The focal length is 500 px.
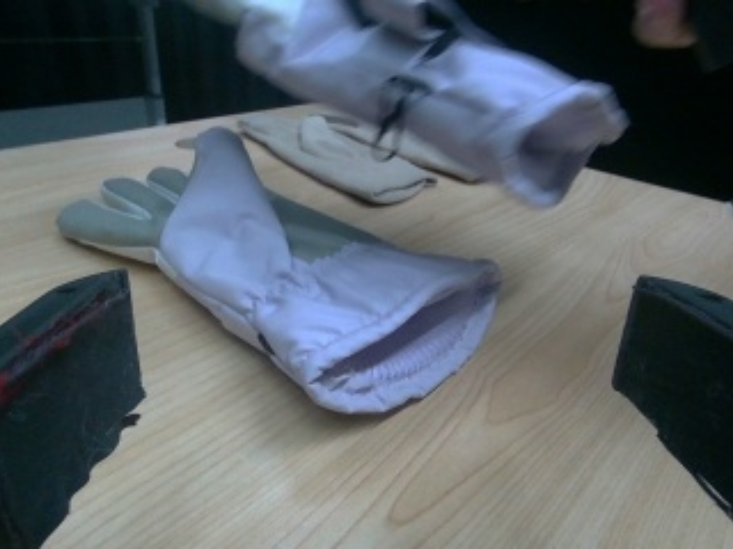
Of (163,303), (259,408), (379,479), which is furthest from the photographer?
(163,303)

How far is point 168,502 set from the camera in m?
0.146

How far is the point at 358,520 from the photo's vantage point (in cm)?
14.8

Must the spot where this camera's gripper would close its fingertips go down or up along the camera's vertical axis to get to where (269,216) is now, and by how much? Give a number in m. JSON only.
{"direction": "up", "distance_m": 0.036}

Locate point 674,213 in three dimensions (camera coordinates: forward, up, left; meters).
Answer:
(0.401, 0.047, -0.237)

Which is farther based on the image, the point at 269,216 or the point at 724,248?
the point at 724,248

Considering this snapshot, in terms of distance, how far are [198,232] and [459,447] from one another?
0.149 meters

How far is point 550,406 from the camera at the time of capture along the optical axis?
0.199m

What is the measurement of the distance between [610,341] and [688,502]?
87 millimetres

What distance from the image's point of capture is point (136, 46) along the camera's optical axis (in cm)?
146.8

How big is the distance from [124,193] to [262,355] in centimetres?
15.7

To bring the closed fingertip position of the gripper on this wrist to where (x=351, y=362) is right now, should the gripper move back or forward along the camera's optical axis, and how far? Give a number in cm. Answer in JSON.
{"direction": "forward", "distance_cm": 6.2}

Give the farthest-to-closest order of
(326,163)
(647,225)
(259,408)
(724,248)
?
1. (326,163)
2. (647,225)
3. (724,248)
4. (259,408)

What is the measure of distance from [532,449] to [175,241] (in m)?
0.175

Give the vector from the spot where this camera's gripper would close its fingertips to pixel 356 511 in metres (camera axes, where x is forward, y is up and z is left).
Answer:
(0.036, -0.064, 0.004)

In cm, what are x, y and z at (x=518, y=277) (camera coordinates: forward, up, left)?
(29.1, -0.2, -8.6)

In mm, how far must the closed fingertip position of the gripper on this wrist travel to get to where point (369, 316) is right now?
76

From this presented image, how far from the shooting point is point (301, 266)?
213mm

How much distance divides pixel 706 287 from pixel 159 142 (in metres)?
0.461

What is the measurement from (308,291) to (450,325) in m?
0.066

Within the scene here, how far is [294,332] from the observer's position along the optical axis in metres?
0.171

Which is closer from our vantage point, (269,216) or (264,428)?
(264,428)

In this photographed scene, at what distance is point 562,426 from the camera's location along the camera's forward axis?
19.0 cm

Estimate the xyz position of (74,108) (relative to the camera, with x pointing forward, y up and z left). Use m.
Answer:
(1.368, 0.480, 0.844)

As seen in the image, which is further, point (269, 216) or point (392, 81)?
point (269, 216)

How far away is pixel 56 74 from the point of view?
139.6 cm

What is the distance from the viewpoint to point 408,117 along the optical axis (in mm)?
182
